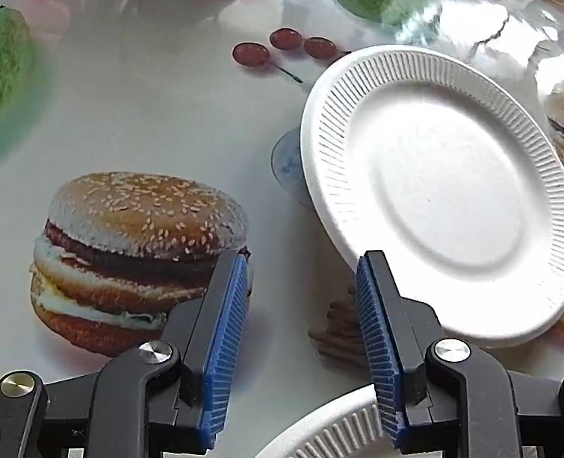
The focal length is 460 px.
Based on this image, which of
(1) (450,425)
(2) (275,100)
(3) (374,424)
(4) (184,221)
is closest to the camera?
(1) (450,425)

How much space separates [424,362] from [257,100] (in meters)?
0.18

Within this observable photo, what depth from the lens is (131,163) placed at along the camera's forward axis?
20.0 centimetres

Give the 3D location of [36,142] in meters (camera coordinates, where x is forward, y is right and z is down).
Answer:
(0.192, -0.117, -0.037)

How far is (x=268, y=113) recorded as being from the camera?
0.23m

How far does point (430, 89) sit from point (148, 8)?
173mm

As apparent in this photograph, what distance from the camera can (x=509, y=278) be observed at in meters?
0.21

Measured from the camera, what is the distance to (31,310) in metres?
0.17

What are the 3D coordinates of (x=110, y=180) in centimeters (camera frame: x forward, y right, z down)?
(19.5, -7.7, -2.0)

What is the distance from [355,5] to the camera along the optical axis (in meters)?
0.27

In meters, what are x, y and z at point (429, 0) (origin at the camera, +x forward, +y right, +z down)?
(0.295, 0.109, -0.166)

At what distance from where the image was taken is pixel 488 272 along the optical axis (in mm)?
212

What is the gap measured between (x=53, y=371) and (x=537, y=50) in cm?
38.5

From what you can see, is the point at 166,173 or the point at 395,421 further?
the point at 166,173

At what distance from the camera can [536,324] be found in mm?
191

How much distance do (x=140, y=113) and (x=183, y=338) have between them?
14.9cm

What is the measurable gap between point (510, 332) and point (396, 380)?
0.448ft

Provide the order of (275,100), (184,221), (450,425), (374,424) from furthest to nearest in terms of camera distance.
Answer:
(275,100) > (184,221) > (374,424) > (450,425)

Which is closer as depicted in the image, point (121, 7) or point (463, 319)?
point (463, 319)

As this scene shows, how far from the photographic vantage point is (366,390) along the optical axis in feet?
0.56

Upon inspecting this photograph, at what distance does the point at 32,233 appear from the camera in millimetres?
178

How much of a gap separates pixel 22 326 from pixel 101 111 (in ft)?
0.35

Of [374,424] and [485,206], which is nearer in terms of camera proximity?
[374,424]
